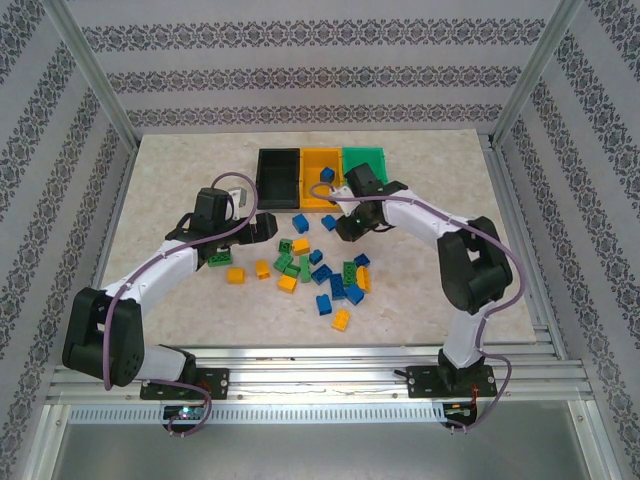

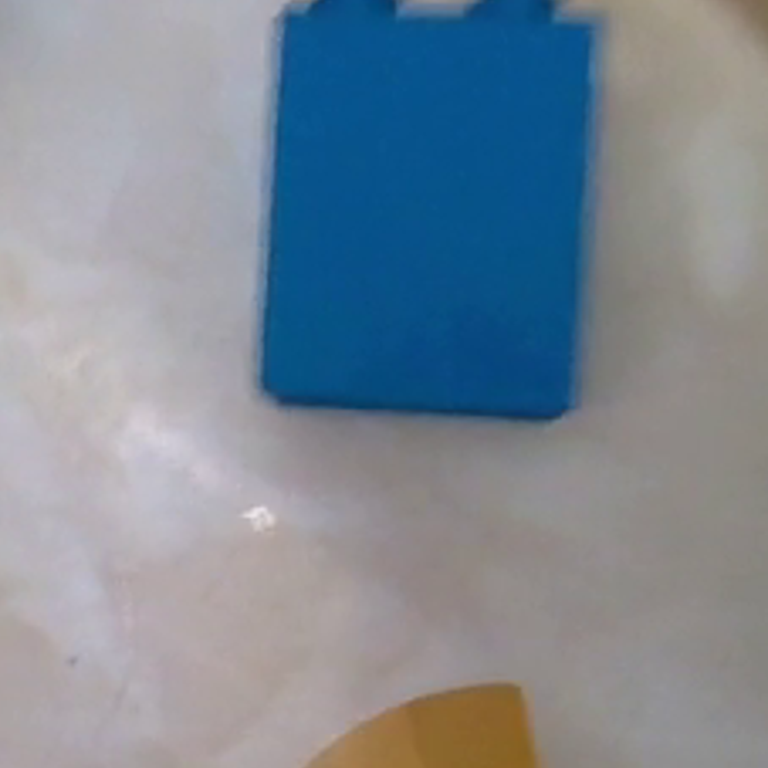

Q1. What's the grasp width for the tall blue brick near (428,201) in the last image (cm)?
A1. 3.1

